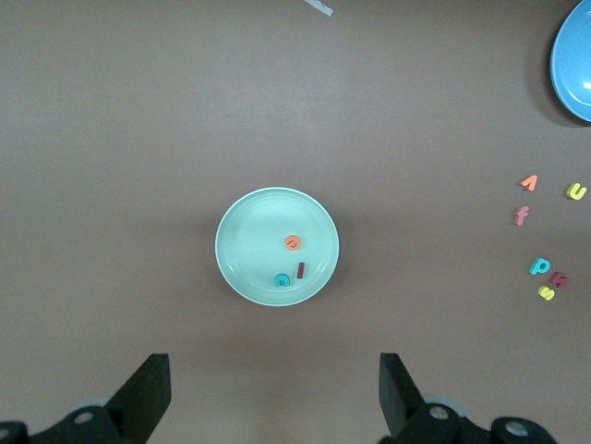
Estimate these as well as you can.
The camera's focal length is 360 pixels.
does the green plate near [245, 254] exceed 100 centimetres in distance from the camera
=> no
